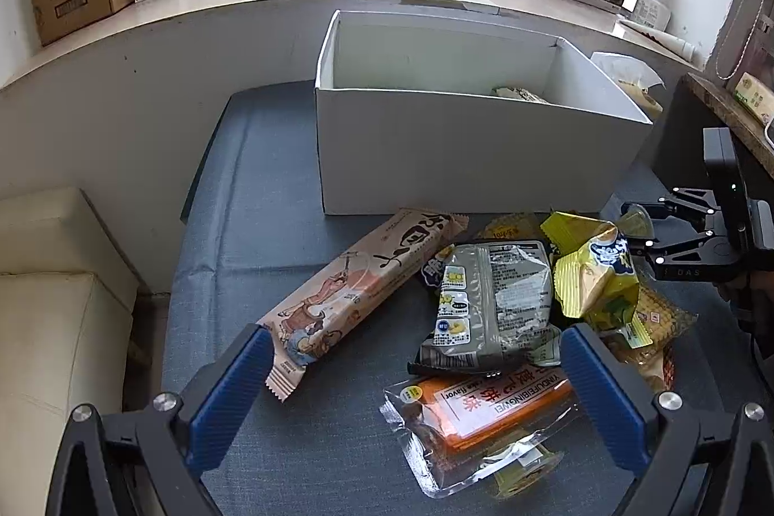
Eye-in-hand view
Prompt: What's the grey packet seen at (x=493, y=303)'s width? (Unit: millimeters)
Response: 70 millimeters

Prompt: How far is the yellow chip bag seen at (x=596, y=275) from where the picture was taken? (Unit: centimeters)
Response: 19.1 centimeters

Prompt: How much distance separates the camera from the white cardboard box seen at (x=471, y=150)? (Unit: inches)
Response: 10.2 inches

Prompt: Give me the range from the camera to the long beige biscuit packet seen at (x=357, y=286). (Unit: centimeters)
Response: 21.2 centimeters

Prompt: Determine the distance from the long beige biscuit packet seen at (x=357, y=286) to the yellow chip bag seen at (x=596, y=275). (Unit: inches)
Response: 5.8 inches

